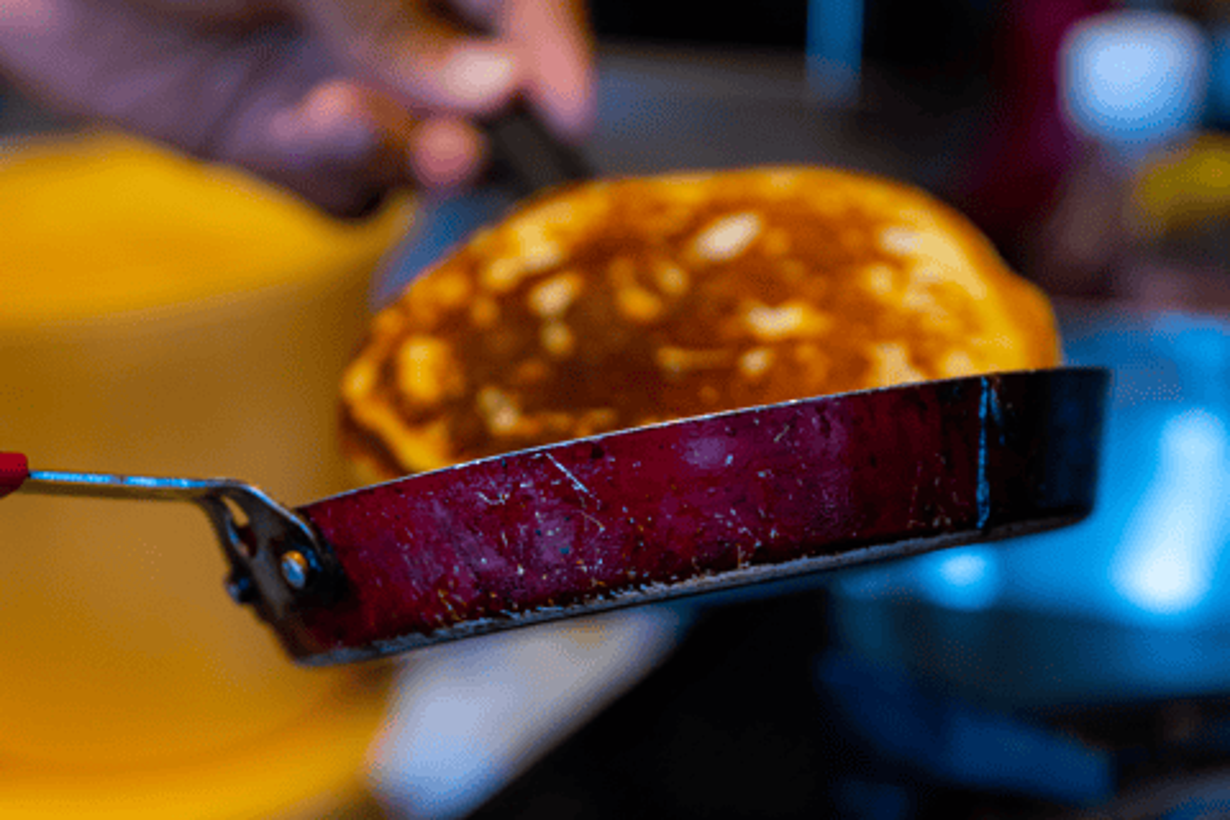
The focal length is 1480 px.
**From end to end, how long is the cooked pancake at (682, 311)? Answer in centimeters. A rough figure will do.**
Probably 12 cm.

**Tell me the distance from the viewpoint to the cooked pancake at (682, 311). Answer in centimeters. A rough figure will do.**
That's 27 cm.

